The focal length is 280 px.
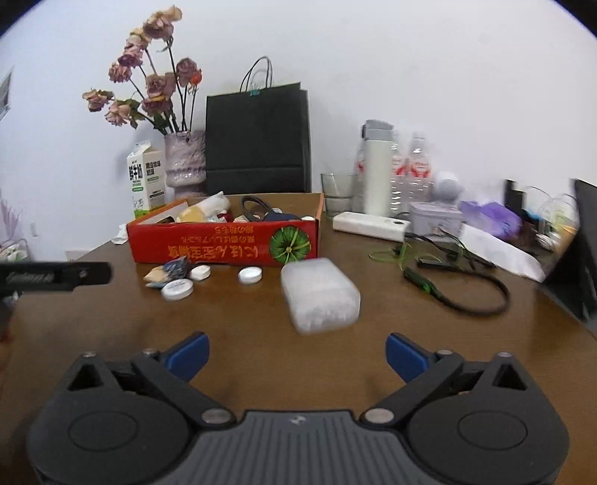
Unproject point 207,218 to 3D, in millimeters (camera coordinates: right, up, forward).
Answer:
(-189, 102, 537)

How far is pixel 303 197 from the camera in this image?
0.579 metres

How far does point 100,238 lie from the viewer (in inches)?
37.76

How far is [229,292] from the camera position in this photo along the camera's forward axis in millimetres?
343

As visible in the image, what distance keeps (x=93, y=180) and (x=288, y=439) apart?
3.990 feet

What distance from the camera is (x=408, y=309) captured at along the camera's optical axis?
0.973 ft

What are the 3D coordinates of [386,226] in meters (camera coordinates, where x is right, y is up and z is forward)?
(0.162, 0.080, 0.499)

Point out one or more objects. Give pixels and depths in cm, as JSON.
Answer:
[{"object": "white cap", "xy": [250, 276], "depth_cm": 36.3}, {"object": "red cardboard box", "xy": [224, 248], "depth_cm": 39.8}, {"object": "black paper bag", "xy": [258, 142], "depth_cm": 59.5}, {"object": "small white jar", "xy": [200, 272], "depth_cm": 37.7}, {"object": "frosted plastic case", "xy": [320, 295], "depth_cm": 26.1}, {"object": "round white tin", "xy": [178, 289], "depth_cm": 33.2}]

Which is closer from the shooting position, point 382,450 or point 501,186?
point 382,450

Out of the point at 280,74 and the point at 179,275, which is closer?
the point at 179,275

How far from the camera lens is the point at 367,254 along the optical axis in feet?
1.462

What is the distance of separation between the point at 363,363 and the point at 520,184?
0.747m

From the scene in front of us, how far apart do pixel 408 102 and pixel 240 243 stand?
0.559 m

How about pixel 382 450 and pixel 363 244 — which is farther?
pixel 363 244

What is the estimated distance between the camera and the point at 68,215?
0.951 metres

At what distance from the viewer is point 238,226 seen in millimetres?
379

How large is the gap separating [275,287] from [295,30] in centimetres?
68.7

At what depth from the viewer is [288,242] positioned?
383 millimetres
